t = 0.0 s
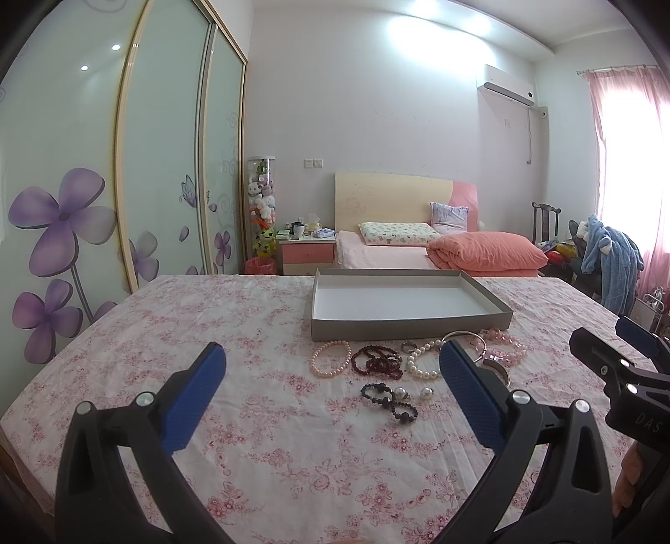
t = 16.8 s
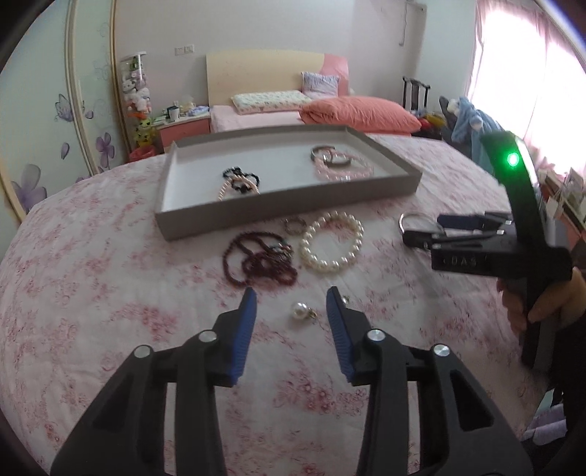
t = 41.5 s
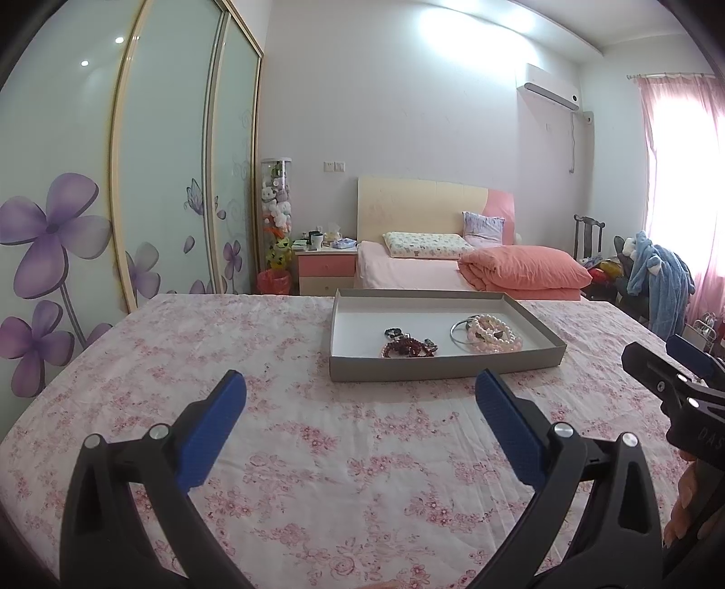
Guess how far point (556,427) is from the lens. 0.2 feet.
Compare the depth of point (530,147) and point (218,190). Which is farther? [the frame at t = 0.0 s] Point (530,147).
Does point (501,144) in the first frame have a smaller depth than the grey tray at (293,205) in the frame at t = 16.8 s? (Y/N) N.
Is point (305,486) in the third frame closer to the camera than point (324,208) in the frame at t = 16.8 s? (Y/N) Y.
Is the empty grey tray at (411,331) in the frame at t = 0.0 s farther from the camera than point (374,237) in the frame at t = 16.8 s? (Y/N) Y.
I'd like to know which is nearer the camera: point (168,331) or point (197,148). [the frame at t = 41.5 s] Point (168,331).
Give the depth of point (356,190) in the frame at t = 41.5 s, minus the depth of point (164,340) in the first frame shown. 6.3 feet.
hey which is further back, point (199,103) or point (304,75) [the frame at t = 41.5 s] Point (304,75).
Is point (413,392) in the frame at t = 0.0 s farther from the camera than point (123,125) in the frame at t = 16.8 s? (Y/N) N.
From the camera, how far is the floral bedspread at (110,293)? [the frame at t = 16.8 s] 0.5 feet.
